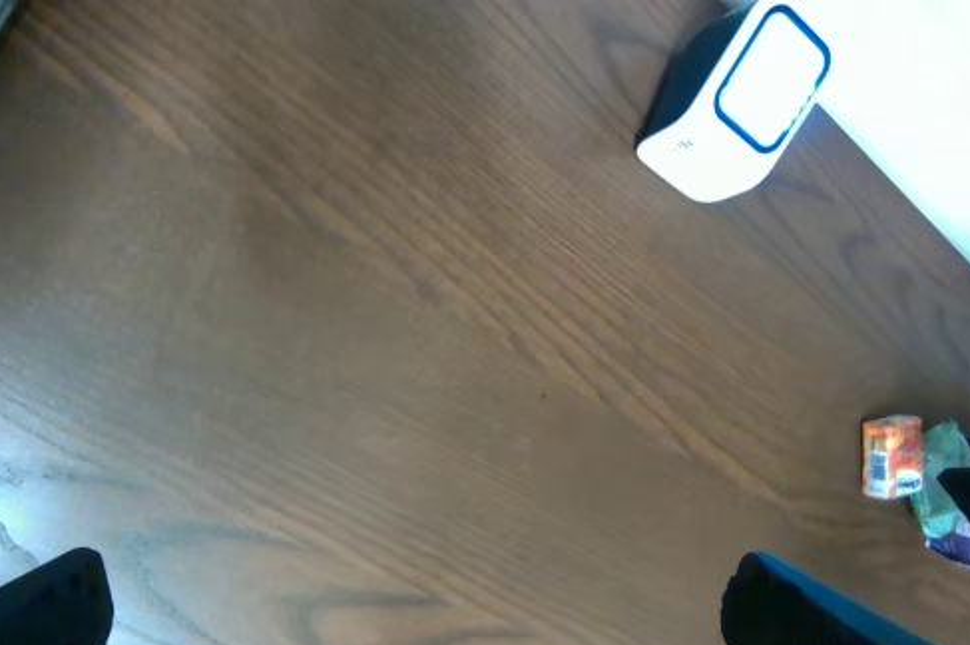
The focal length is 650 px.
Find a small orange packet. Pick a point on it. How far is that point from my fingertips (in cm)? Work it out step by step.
Where the fingertips would meet: pixel (407, 588), depth: about 9.5 cm
Small orange packet: pixel (893, 434), depth: about 61.4 cm
Ahead = object depth - fingertip depth = 61.4 - 9.5 = 51.9 cm
Right of the fingertips: about 46.0 cm
Down from the fingertips: about 3.9 cm
Distance = sqrt(ahead^2 + right^2 + down^2) = sqrt(51.9^2 + 46.0^2 + 3.9^2) = 69.5 cm
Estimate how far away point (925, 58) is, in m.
0.510
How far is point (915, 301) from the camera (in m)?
0.664
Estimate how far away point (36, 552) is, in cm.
35.6
